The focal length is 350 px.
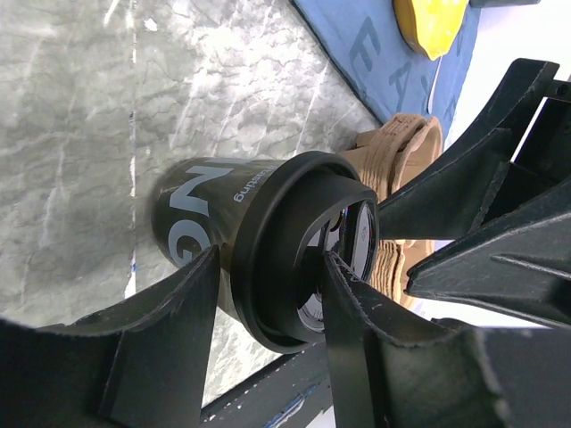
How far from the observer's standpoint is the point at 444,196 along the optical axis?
182 millimetres

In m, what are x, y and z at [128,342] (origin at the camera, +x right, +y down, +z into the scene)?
(-0.027, 0.022, 0.061)

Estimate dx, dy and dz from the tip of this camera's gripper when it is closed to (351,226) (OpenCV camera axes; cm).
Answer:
(3.6, -1.3, 0.6)

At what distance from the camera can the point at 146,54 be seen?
171 mm

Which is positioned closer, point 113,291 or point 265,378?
point 113,291

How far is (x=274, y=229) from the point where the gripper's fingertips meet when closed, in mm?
25

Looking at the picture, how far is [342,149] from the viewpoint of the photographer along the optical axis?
0.335 metres

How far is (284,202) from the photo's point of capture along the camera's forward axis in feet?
0.434

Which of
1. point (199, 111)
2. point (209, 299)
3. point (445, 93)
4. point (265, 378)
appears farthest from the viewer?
point (445, 93)

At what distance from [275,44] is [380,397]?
231 millimetres

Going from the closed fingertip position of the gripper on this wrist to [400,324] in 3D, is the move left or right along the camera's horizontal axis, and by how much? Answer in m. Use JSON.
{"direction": "right", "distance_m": 0.031}

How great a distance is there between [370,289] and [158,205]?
12.8 centimetres

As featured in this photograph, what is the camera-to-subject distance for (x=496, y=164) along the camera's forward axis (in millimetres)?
180

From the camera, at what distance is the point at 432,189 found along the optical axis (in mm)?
178

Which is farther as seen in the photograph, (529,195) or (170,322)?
(529,195)

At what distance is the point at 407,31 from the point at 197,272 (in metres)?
0.357

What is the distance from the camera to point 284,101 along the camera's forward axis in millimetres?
256

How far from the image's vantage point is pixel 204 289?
0.116 meters

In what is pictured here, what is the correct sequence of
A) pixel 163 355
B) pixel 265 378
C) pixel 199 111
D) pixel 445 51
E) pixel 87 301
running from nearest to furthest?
pixel 163 355
pixel 87 301
pixel 199 111
pixel 265 378
pixel 445 51

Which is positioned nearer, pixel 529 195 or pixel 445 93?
pixel 529 195

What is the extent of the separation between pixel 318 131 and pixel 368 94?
79 millimetres

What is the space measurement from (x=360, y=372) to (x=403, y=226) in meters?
0.128

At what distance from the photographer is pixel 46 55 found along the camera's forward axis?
141 millimetres

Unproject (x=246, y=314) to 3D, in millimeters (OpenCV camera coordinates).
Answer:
(-14, 37, 130)

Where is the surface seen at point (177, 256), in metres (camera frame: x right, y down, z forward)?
(-0.053, 0.020, 0.174)

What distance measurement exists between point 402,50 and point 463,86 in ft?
0.911

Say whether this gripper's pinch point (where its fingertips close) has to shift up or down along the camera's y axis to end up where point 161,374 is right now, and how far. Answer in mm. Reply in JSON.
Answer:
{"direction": "down", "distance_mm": 17}
